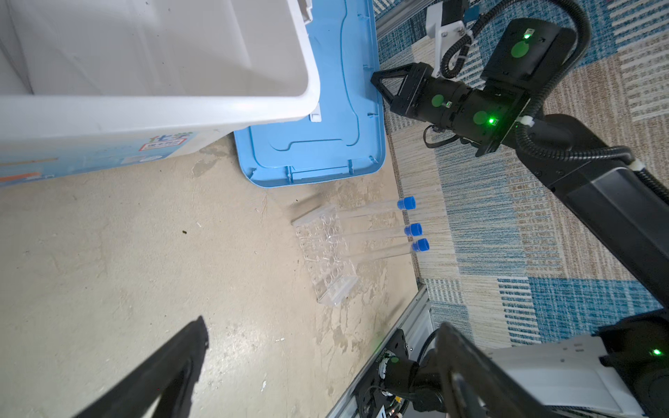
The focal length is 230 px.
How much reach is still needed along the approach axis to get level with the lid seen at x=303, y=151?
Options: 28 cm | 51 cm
28 cm
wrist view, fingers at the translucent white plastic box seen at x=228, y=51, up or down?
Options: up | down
up
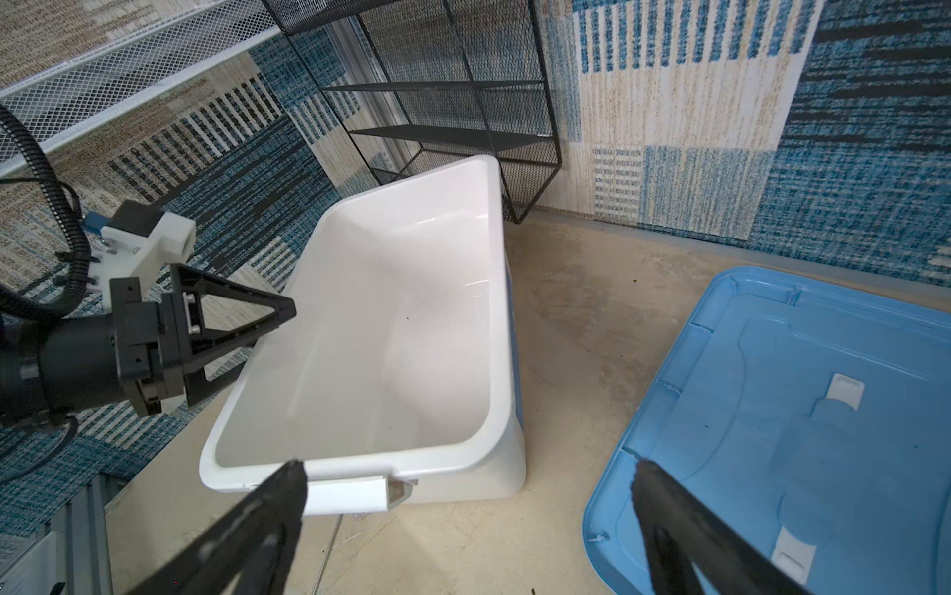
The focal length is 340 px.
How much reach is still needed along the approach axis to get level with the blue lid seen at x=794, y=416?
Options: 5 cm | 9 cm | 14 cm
14 cm
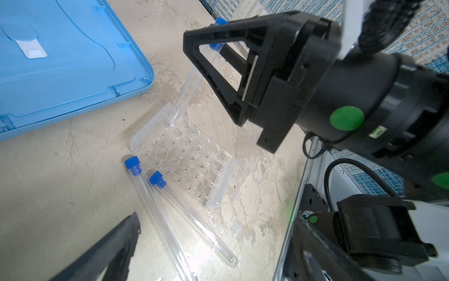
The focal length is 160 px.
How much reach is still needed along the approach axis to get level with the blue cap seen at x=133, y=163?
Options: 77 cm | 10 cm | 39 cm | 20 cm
10 cm
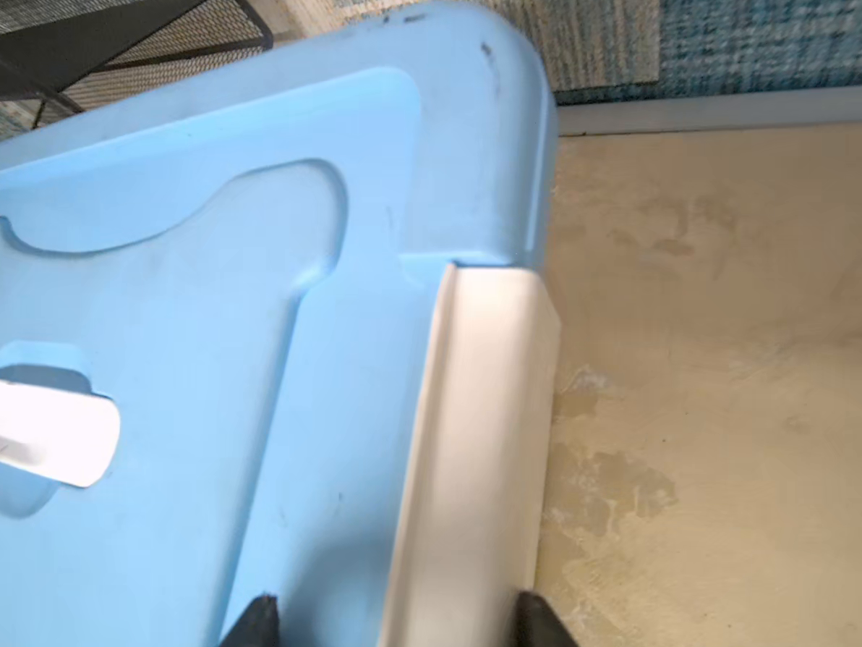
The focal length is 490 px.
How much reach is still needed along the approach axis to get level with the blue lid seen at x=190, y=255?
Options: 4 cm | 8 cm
8 cm
